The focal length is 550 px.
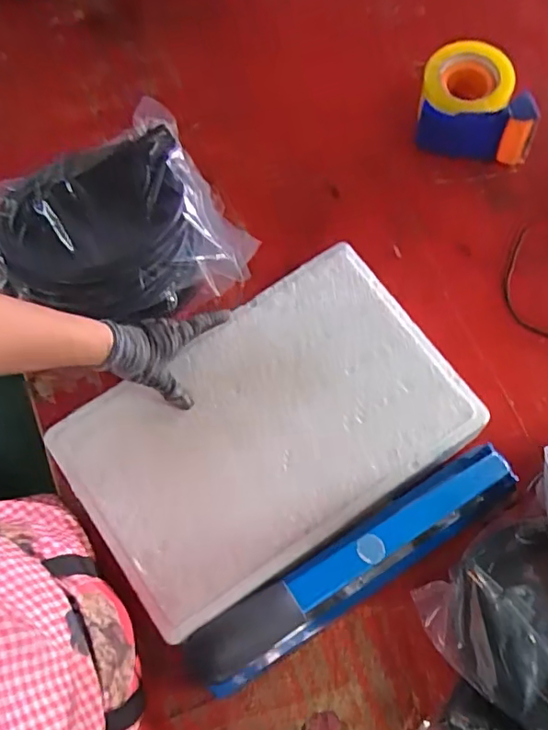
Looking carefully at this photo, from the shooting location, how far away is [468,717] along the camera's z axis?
466mm

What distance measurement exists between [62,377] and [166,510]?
24.5 cm

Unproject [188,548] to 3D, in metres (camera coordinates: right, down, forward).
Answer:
(-0.091, 0.197, 0.562)

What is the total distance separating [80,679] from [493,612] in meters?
0.370

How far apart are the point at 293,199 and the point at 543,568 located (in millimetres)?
622

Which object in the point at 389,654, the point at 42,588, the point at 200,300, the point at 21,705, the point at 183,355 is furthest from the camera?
the point at 200,300

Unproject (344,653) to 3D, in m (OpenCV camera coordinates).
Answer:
(0.078, 0.321, 0.555)

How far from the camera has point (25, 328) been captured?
0.495 metres

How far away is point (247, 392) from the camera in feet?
2.042

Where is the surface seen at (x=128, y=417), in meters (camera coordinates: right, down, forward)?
(-0.160, 0.064, 0.617)

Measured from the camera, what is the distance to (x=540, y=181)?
75.3 cm

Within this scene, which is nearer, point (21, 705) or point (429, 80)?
point (21, 705)

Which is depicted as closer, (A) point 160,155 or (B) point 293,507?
(B) point 293,507

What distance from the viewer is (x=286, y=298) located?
658mm

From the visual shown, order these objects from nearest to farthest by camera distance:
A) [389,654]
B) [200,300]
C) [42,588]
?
[42,588]
[389,654]
[200,300]

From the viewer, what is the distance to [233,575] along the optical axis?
548mm

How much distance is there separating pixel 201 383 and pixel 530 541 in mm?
390

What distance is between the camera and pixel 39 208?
2.234 ft

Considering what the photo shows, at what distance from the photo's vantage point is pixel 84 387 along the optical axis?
710 millimetres

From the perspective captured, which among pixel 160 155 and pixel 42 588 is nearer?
pixel 42 588

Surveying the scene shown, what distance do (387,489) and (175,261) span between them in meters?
0.343

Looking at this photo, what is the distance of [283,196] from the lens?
87.9 centimetres

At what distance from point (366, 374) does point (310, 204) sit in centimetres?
35.3
